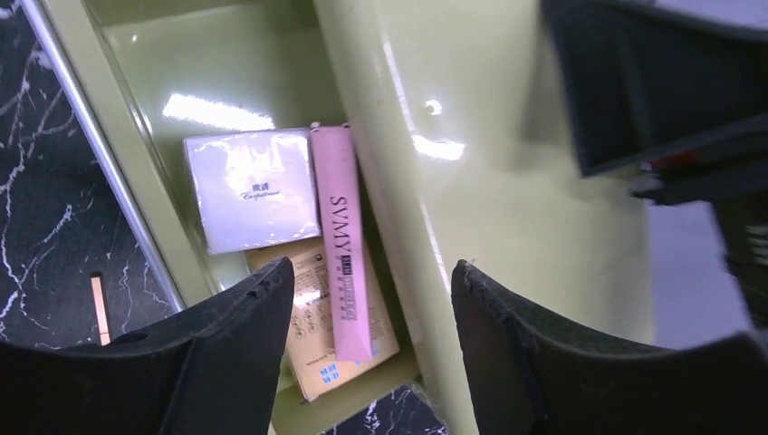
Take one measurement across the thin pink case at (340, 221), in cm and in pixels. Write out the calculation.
Real size ≈ 12.9 cm
Endpoints: (329, 126), (359, 364)
Size in pixels = √((359 − 329)² + (364 − 126)²) = 240 px
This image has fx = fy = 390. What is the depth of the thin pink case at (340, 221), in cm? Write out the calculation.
Depth = focal length × real size ÷ size in pixels = 390 × 12.9 ÷ 240 = 21.0 cm
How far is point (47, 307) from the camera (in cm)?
25.3
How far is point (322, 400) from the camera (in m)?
0.237
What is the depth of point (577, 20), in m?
0.155
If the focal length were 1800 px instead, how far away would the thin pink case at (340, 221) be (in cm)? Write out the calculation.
Depth = focal length × real size ÷ size in pixels = 1800 × 12.9 ÷ 240 = 96.8 cm
